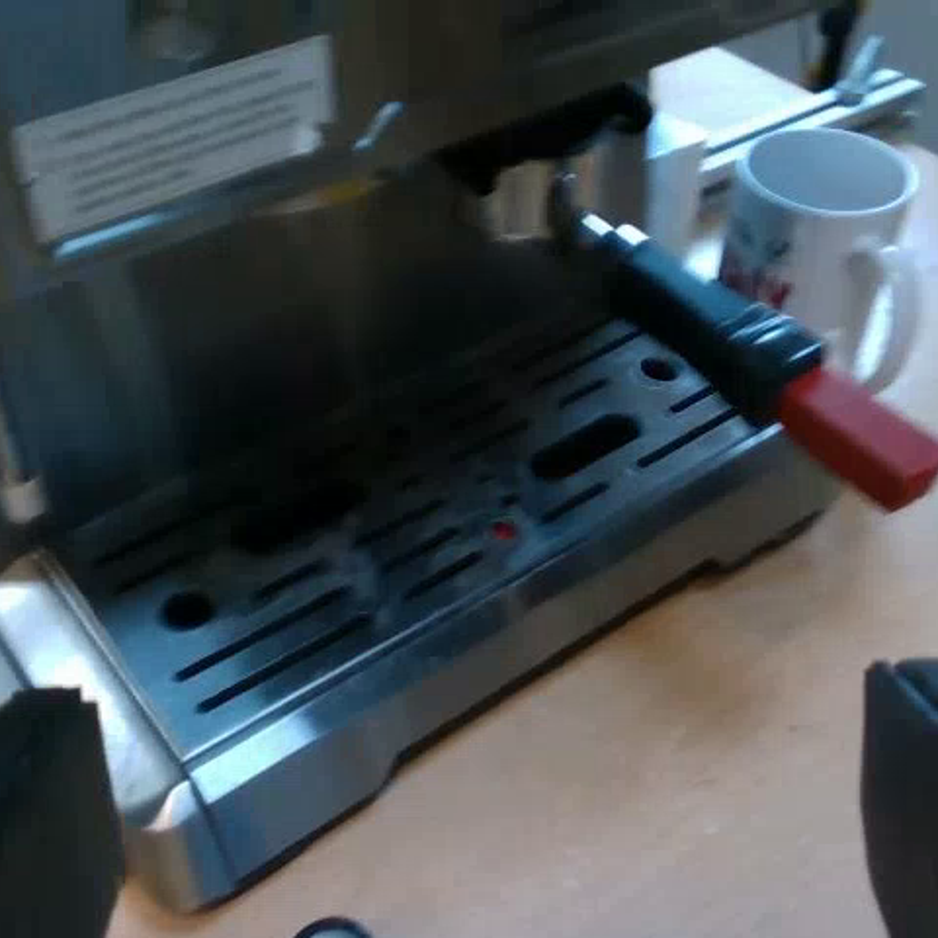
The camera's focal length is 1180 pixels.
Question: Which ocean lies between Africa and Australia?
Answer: The Indian Ocean lies between Africa and Australia.

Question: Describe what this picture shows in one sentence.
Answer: A close-up, slightly blurry view of a metal espresso machine with a slotted drip tray on a wooden surface, with a white mug beside it and dark gripper fingers at the lower edges.

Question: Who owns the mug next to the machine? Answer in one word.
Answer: Unknown

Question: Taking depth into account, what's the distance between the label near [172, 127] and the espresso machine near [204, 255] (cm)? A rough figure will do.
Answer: The 3D distance between the label near [172, 127] and the espresso machine near [204, 255] comes to 16 cm.

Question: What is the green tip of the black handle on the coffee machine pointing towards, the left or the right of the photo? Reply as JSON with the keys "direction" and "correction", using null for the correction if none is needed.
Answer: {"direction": "right", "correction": "The tip of the handle is red, not green."}

